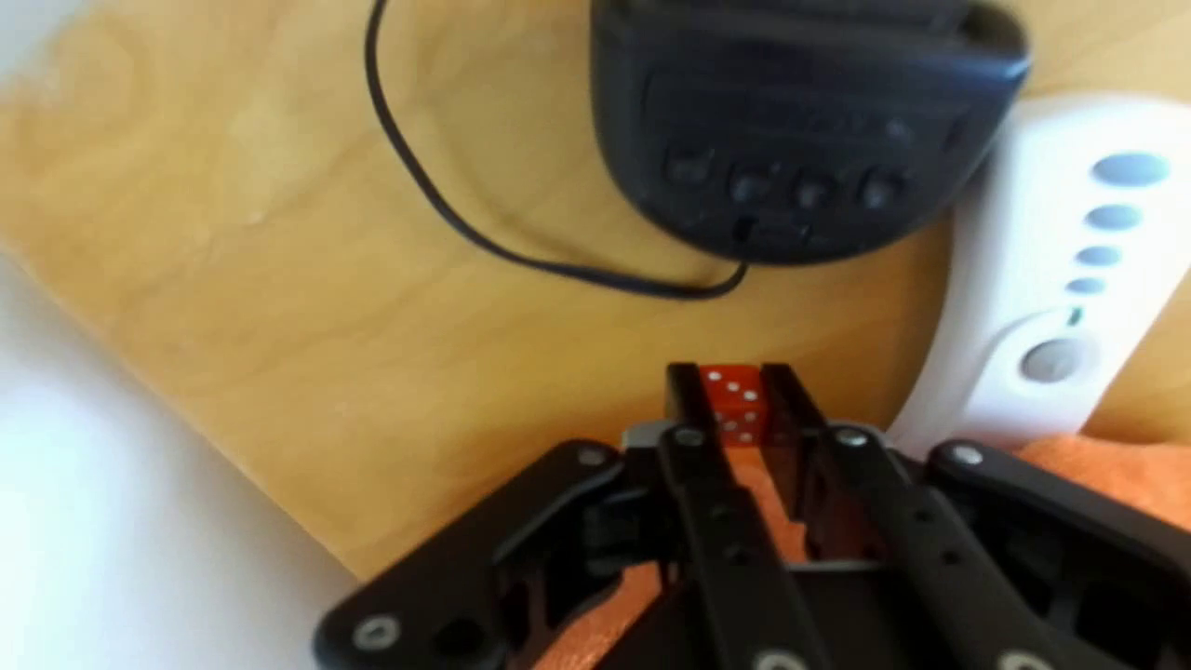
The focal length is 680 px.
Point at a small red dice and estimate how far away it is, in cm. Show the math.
Pixel: (733, 389)
Edge pixels: (728, 365), (749, 447)
Span in the image = √((749 − 728)² + (447 − 365)²) = 85 px
Actual span ≈ 2.0 cm
Distance from the camera = focal length × actual span ÷ span in the image = 680 × 2.0 ÷ 85 = 16.0 cm
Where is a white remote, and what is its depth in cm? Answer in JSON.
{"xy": [1073, 215], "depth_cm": 16.9}
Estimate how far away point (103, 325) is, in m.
0.245
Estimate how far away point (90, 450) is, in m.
0.290
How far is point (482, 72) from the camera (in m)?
0.190
